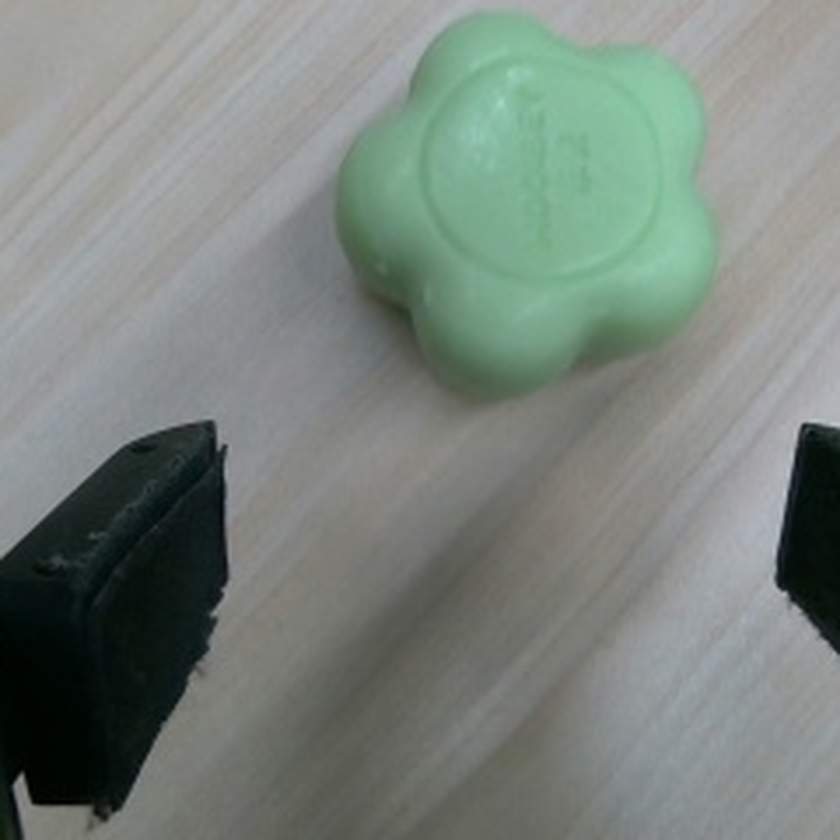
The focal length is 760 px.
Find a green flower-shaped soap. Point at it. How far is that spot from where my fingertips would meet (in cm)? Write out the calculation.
Where the fingertips would meet: pixel (502, 470), depth ≈ 11.4 cm
Green flower-shaped soap: pixel (526, 229), depth ≈ 11.9 cm
Ahead = object depth − fingertip depth = 11.9 − 11.4 = 0.5 cm
Right of the fingertips ≈ 0.4 cm
Down from the fingertips ≈ -3.7 cm
Distance = √(ahead² + right² + down²) = √(0.5² + 0.4² + (-3.7)²) = 3.8 cm
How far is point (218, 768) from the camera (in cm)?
14.1
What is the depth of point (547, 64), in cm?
12.3
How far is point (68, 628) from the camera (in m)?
0.063
